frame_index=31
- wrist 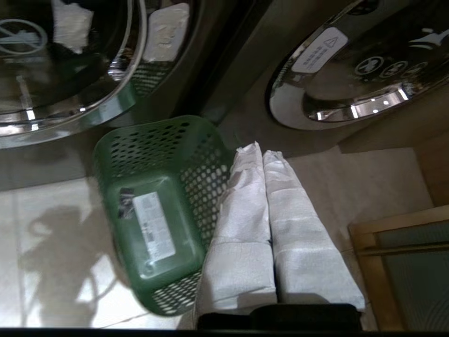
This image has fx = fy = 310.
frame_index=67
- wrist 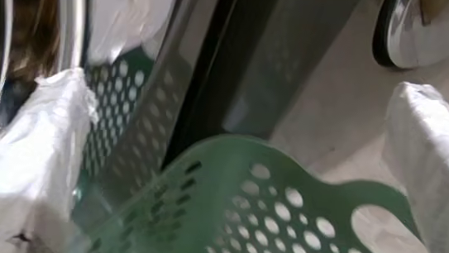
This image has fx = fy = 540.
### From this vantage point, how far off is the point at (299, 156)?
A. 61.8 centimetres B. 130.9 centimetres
A

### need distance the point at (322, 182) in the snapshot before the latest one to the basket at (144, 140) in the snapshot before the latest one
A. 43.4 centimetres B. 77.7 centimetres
B

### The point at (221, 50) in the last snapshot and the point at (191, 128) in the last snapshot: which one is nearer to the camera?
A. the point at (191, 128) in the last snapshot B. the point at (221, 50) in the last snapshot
B

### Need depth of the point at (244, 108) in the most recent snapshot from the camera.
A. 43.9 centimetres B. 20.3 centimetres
A

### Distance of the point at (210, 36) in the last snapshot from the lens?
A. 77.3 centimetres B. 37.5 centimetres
B

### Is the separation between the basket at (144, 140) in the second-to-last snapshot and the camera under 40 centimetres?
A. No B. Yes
A

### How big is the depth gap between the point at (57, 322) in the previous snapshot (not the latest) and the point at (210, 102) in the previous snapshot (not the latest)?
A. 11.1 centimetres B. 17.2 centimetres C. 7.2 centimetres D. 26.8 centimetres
A

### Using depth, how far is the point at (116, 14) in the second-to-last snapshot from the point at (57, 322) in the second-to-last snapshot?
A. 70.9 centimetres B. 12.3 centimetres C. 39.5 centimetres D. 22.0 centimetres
A

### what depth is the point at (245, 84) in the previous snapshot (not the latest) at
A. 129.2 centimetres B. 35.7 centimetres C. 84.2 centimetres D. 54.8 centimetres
D

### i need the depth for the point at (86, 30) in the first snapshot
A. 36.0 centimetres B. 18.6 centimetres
A

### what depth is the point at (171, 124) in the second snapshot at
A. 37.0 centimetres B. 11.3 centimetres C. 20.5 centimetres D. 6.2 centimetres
A

